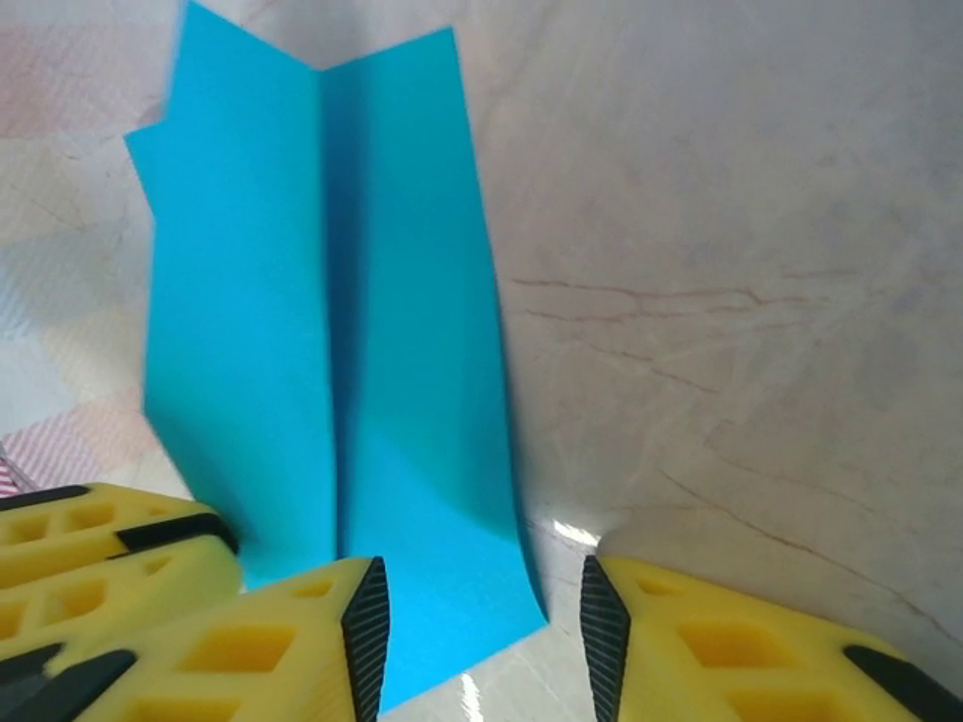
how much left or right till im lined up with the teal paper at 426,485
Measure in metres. left 0.010 m
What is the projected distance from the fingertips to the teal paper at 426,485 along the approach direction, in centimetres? ~1.9 cm
